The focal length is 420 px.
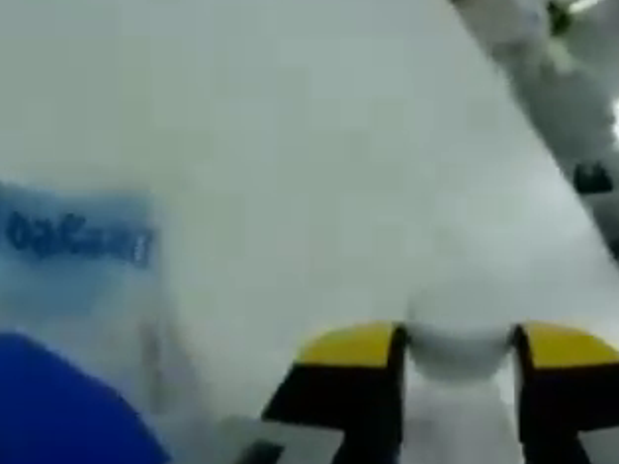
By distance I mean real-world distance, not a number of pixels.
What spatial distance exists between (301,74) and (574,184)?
2.25m

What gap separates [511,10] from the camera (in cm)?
224.5

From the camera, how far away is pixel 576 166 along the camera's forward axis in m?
1.99

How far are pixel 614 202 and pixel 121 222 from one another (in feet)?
7.51

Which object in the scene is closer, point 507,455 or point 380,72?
point 507,455

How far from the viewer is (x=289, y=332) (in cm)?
21.4

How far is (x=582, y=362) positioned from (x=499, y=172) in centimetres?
51.6

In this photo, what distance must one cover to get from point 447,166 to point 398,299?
19.8 centimetres

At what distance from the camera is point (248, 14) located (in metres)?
0.27

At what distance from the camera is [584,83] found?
68.77 inches

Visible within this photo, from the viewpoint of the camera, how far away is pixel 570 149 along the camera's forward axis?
192.8 cm

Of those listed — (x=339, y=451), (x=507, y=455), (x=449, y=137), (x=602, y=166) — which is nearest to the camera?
(x=339, y=451)

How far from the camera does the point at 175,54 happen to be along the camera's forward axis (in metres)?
0.22

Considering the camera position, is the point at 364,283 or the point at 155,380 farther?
the point at 364,283

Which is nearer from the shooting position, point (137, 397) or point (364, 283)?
point (137, 397)

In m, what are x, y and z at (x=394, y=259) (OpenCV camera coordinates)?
(0.060, 0.020, 0.299)

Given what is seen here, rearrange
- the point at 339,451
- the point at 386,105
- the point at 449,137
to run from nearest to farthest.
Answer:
1. the point at 339,451
2. the point at 386,105
3. the point at 449,137

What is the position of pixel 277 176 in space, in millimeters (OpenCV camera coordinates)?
(-19, -32, 248)

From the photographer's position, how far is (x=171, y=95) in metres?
0.21

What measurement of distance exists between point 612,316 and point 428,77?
2.304 ft

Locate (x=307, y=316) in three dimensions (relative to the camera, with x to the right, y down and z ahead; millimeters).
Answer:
(-3, 45, 225)

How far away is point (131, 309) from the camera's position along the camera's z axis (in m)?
0.15
